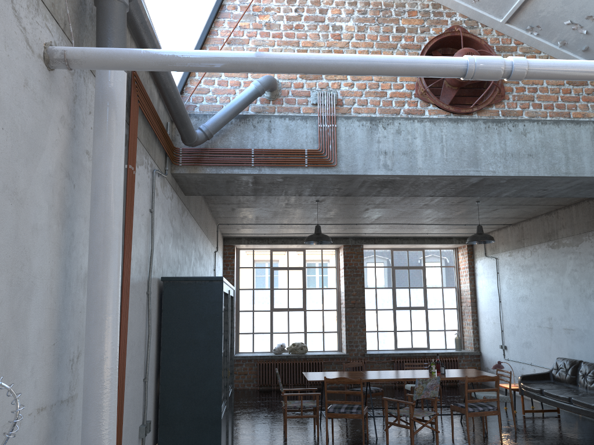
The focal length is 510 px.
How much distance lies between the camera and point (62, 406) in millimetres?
2442

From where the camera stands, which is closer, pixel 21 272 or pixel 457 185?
pixel 21 272

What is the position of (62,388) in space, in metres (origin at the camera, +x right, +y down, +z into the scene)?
(-1.11, 0.79, 2.44)

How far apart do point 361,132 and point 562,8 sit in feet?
8.05

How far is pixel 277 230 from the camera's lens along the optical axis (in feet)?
41.3

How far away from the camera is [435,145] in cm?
571

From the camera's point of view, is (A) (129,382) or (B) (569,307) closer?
(A) (129,382)

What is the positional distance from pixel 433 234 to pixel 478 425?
225 inches

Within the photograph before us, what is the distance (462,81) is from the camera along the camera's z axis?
19.0ft

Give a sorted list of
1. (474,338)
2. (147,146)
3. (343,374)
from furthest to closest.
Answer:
(474,338)
(343,374)
(147,146)

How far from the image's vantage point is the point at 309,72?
2354 millimetres

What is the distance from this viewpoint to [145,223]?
4.24m

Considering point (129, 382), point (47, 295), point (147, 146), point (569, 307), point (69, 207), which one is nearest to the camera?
point (47, 295)

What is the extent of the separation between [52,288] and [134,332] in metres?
1.64

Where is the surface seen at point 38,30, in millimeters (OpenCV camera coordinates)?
(-1089, -808, 2168)

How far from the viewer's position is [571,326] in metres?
9.69

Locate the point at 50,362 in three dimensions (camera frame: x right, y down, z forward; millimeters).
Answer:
(-1100, 624, 2293)

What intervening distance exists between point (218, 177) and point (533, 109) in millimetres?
3718

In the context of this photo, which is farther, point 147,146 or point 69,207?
point 147,146

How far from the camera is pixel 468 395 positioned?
11.8 m

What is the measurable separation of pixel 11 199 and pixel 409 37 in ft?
17.0

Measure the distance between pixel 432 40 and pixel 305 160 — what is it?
212 cm

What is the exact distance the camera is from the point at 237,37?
5.86 metres
